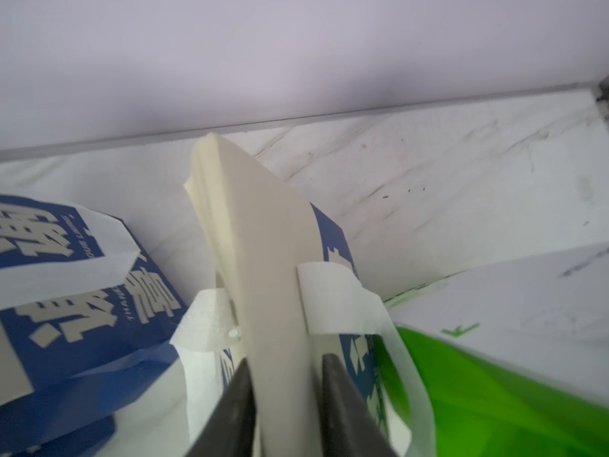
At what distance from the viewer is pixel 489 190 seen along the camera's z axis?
13.86 inches

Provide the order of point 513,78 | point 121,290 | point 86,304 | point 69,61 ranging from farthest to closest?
point 513,78
point 69,61
point 121,290
point 86,304

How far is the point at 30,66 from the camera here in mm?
291

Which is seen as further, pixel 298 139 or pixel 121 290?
pixel 298 139

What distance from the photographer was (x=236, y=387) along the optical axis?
2.97 inches

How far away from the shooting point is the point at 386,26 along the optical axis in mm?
291

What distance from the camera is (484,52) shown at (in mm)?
332

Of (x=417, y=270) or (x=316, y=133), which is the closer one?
(x=417, y=270)

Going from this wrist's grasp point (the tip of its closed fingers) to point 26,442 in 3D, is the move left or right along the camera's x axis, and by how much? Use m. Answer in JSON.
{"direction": "left", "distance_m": 0.181}

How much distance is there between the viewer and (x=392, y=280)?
32.8 cm

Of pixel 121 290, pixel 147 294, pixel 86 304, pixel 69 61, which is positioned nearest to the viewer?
pixel 86 304

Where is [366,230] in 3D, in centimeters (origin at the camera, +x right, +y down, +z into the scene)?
(8.0, 0.3, 34.5)

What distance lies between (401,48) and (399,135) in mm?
102

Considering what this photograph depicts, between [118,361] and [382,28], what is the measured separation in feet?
1.310

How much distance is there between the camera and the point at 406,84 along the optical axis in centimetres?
36.8

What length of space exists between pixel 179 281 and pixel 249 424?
1.013 ft

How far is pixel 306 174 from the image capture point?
0.370 metres

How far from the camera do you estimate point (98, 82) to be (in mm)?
320

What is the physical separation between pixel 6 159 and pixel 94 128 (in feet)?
0.610

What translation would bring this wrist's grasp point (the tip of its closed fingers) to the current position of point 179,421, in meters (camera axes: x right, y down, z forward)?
(-0.143, 0.164, 0.200)

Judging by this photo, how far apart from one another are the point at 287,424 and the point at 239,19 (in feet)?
1.093

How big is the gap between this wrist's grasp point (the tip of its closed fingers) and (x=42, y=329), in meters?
0.173

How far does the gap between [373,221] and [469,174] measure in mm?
143

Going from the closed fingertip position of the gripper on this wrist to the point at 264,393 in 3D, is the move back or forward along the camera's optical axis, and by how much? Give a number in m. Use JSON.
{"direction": "back", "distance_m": 0.033}

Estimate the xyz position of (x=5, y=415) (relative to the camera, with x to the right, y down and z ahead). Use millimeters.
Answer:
(-187, 109, 150)

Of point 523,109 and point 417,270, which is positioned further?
point 523,109

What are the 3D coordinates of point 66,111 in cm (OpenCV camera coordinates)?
(-36.1, -16.5, 35.9)
